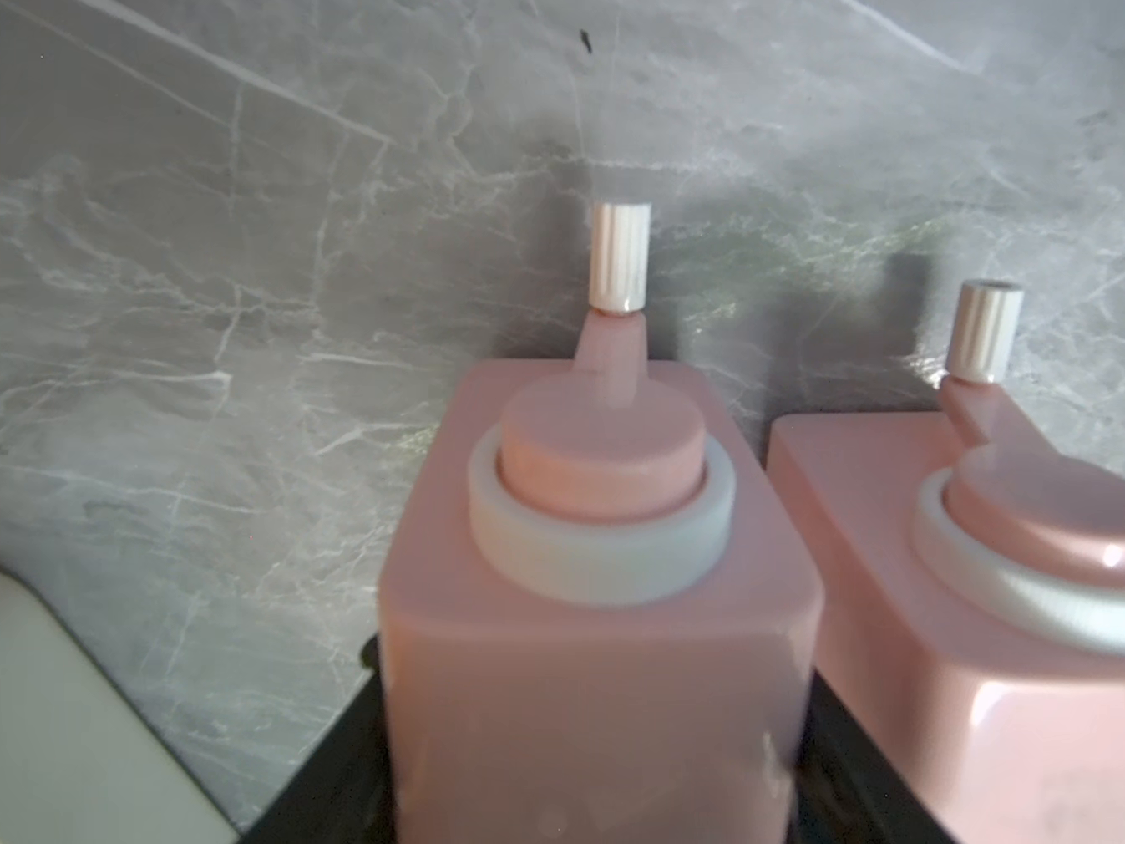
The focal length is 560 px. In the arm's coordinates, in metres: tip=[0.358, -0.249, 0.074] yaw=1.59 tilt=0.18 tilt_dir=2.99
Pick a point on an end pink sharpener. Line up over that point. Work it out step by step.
End pink sharpener: at (1069, 690)
Spot straight below the gripper: (592, 477)
Error right in the picture ≈ 0.060 m
Error up in the picture ≈ 0.014 m, ignoring height (the point only appears below the landing spot because of the viewpoint)
Picture right, in the arm's axes = (cos(yaw), sin(yaw)) = (cos(1.59), sin(1.59)) = (-0.019, 1.000)
Picture up, in the arm's axes = (-sin(yaw), cos(yaw)) = (-1.000, -0.019)
Move = error right × picture right + error up × picture up = 0.060 × (-0.019, 1.000) + 0.014 × (-1.000, -0.019) = (-0.015, 0.060) m
Goal = tip + move = (0.358, -0.249) + (-0.015, 0.060) = (0.343, -0.189) m
Length of the move = √((-0.015)² + 0.060²) = 0.062 m
Lined up before the move (within 0.02 m)? 0.062 ≥ 0.02, so no
